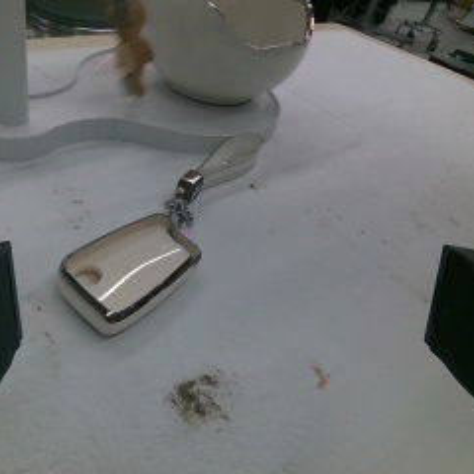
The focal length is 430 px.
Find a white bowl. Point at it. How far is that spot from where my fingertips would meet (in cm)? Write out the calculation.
Where the fingertips would meet: pixel (216, 265), depth ≈ 11.4 cm
White bowl: pixel (228, 44), depth ≈ 28.3 cm
Forward = object depth - fingertip depth = 28.3 - 11.4 = 16.9 cm
Right of the fingertips ≈ 2.2 cm
Down from the fingertips ≈ -13.5 cm
Total distance = √(forward² + right² + down²) = √(16.9² + 2.2² + (-13.5)²) = 21.7 cm
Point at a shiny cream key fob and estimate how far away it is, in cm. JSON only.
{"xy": [129, 269], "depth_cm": 19.6}
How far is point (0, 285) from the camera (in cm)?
8.0
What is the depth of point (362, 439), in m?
0.166
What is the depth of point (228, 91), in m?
0.317
